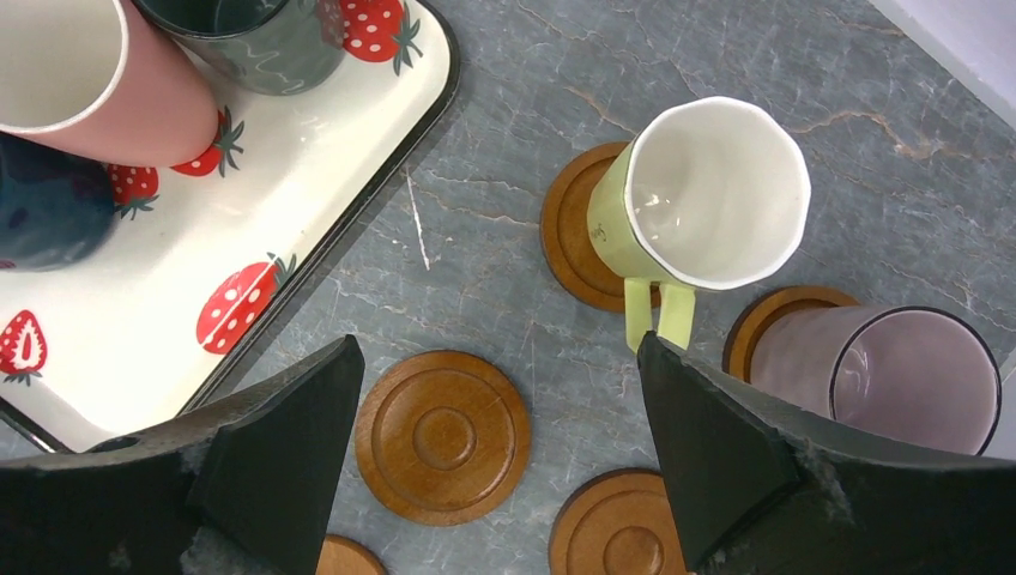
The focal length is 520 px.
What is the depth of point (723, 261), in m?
0.260
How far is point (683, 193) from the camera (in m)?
0.311
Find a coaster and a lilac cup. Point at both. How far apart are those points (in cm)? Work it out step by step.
Coaster: at (573, 228), depth: about 33.0 cm
Lilac cup: at (899, 377), depth: about 30.8 cm
Offset across the image: about 21.4 cm
Depth offset = 33.0 - 30.8 = 2.2 cm
Total distance = sqrt(offset across the image^2 + depth offset^2) = sqrt(21.4^2 + 2.2^2) = 21.5 cm
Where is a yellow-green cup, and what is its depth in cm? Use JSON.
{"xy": [715, 192], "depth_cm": 28.3}
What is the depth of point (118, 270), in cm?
32.1
